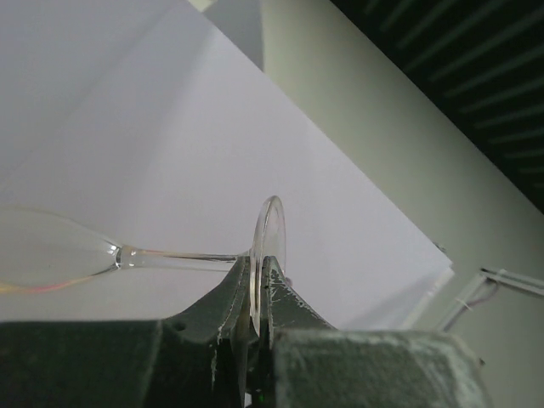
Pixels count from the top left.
What's the range from the camera to the spot at (515,28)? A rough figure will do.
The spot at (515,28) lies at roughly 1.5 m from the camera.
Calculate the distance from the spot at (406,202) to the spot at (515,28). A rough figure will do.
The segment joining the spot at (406,202) and the spot at (515,28) has a length of 1.1 m.
Is the camera closer to the spot at (494,342) than to the spot at (258,184)?
Nope.
camera to the spot at (471,287) distance pls
A rough figure will do.
From the viewpoint of this photo, the spot at (471,287) is 0.8 m away.
Of the spot at (81,69) and the spot at (406,202), which one is farther from the camera?
Comparing the spot at (406,202) with the spot at (81,69), the object at greater depth is the spot at (406,202).
what is distance of the spot at (437,99) to the camera
A rough figure will do.
Looking through the camera, the spot at (437,99) is about 2.3 m away.
Distance from the spot at (494,342) to the spot at (471,287)? A rough figure will do.
Straight-line distance, the spot at (471,287) to the spot at (494,342): 1.9 m.
